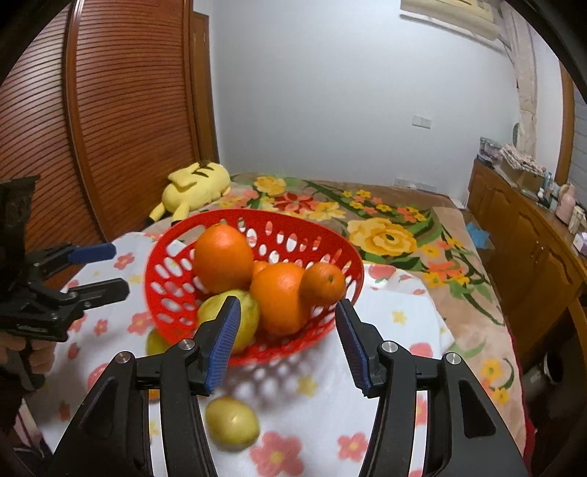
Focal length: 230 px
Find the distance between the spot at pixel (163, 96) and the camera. About 80.3 cm.
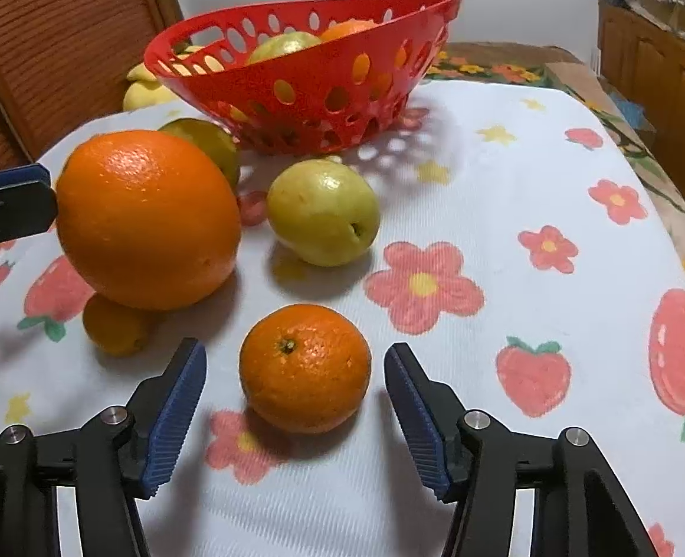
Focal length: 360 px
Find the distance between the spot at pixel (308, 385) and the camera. About 10.5 cm.
